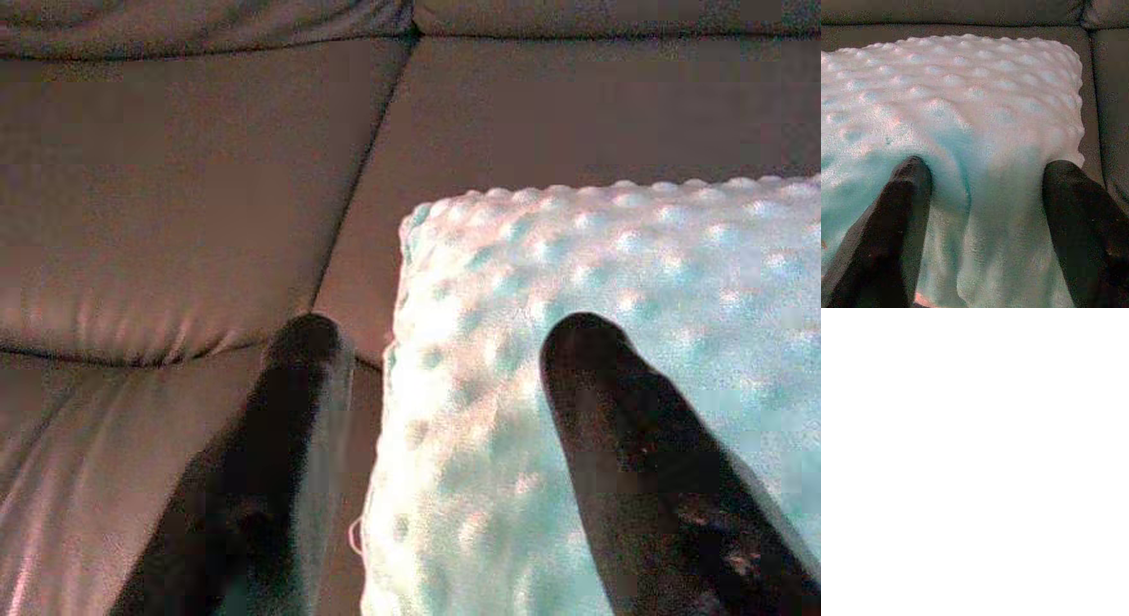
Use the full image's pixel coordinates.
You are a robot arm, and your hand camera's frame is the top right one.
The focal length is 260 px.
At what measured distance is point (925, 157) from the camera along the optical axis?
10.0 cm

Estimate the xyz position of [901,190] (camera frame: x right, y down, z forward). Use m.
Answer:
(-0.021, 0.010, 0.072)

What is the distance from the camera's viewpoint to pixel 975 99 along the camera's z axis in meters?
0.118

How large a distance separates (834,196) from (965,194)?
0.188 feet

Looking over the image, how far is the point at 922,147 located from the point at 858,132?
34 mm

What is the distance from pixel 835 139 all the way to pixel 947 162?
0.054 metres

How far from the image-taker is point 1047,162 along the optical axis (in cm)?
10.0

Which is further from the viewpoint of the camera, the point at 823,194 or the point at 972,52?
the point at 972,52

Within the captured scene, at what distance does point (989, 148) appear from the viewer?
0.315ft

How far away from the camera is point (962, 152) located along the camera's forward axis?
97 mm

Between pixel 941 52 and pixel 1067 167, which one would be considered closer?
pixel 1067 167

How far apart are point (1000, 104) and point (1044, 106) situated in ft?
0.082

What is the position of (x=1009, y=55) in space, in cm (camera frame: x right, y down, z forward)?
(2.5, -7.1, 18.5)

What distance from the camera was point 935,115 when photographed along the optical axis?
0.106 m

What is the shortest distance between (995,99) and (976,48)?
94mm

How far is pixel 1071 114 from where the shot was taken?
5.74 inches

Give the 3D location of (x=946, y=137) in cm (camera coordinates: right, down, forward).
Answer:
(-1.1, -0.7, 10.1)

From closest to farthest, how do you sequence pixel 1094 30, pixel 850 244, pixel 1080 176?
1. pixel 850 244
2. pixel 1080 176
3. pixel 1094 30

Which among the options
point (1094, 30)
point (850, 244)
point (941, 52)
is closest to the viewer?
point (850, 244)

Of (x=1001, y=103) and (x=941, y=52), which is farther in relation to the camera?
(x=941, y=52)

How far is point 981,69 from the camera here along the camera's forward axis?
0.158 meters

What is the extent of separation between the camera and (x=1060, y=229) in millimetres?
82

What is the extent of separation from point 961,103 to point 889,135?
1.34 inches
